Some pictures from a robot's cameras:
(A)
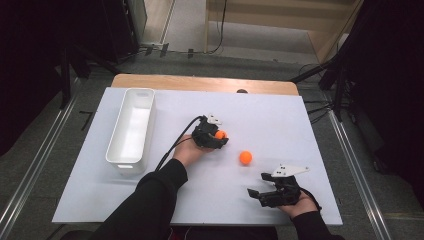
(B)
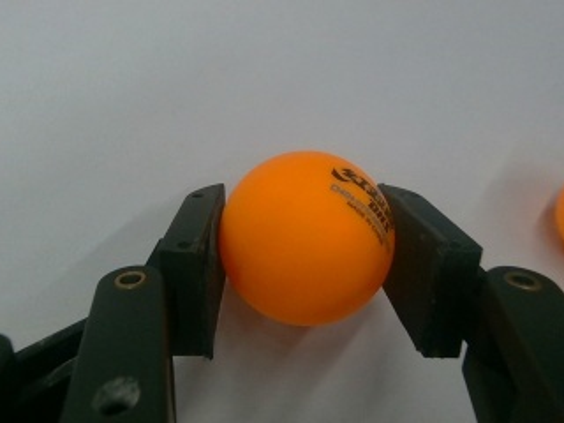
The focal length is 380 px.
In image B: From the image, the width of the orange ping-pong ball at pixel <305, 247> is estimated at 1.3 in.
